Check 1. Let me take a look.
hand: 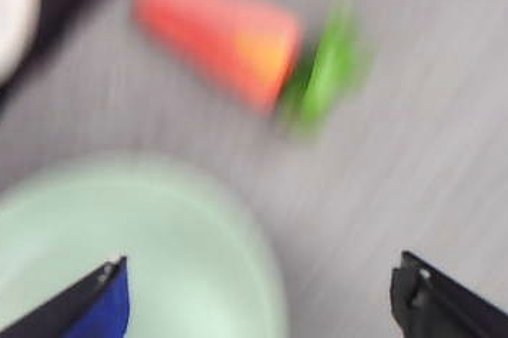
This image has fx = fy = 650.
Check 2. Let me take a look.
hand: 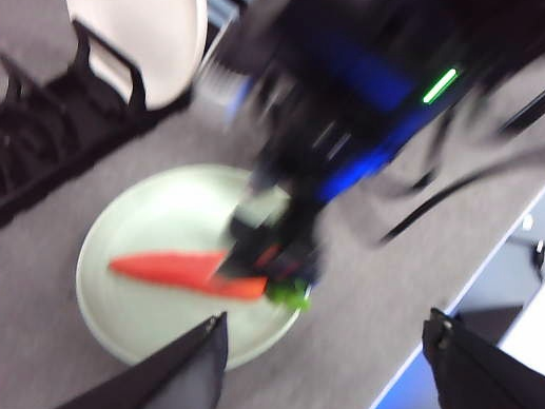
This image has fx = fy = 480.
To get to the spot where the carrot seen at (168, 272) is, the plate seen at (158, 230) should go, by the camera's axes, 2.1 cm right, 3.6 cm down and 3.8 cm back.
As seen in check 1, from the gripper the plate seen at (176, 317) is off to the left.
